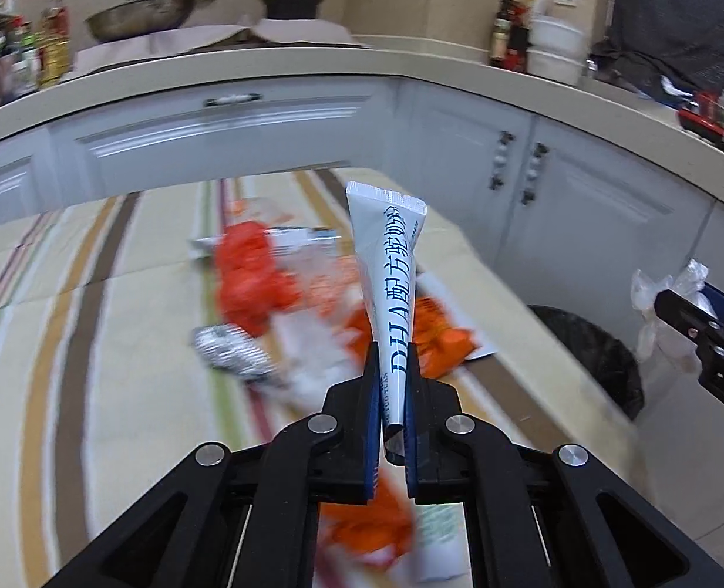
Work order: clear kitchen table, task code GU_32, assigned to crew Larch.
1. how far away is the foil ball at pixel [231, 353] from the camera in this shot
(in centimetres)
Approximately 21.8 centimetres.
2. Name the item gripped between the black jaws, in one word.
Packet
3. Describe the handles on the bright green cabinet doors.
The cabinet doors are white or pale grey rather than green, and their handles are white with dark metal ends.
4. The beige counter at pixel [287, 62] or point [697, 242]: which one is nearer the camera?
Point [697, 242] is the nearer one.
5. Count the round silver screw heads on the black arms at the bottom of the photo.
There are four round silver screw heads.
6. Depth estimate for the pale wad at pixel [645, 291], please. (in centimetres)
The pale wad at pixel [645, 291] sits about 18.0 centimetres away.
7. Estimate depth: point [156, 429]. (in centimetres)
That's 18.2 centimetres.
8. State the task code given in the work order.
The task code is GU_32.
